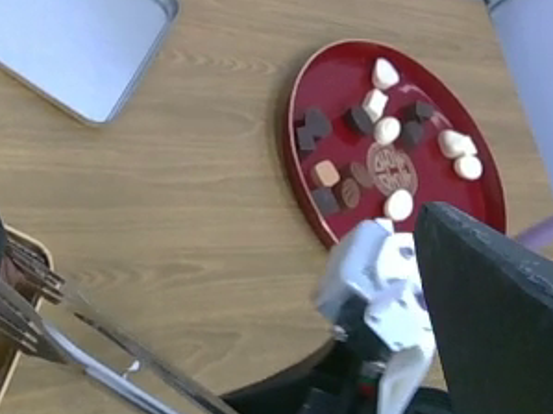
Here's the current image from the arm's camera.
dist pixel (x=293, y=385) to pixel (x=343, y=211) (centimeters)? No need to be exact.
My estimate is 38 cm.

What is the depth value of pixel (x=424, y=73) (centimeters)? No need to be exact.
Approximately 85 cm.

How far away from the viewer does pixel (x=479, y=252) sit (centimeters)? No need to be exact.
12 cm, roughly.

